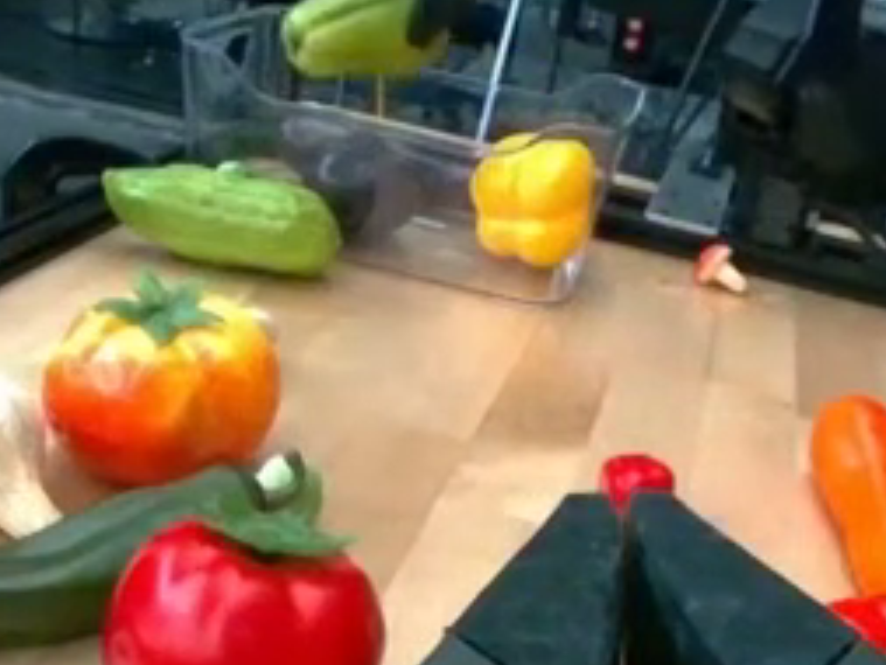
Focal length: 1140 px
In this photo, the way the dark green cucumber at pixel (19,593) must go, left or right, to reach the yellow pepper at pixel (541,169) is right.
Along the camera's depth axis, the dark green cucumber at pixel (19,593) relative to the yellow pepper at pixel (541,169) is closer.
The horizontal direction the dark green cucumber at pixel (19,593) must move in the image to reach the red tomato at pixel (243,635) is right.
